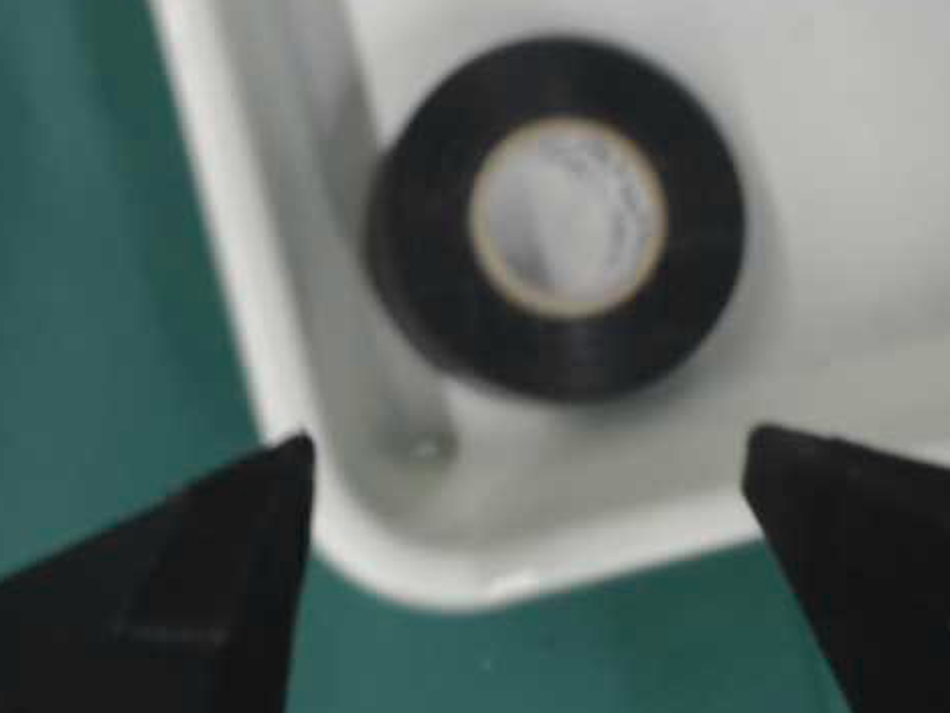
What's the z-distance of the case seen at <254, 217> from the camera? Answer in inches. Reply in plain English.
The case seen at <254, 217> is at a depth of 9 in.
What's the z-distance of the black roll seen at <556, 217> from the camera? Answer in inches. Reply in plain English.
The black roll seen at <556, 217> is at a depth of 10 in.
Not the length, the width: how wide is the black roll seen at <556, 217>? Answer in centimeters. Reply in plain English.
The true width of the black roll seen at <556, 217> is 7 cm.
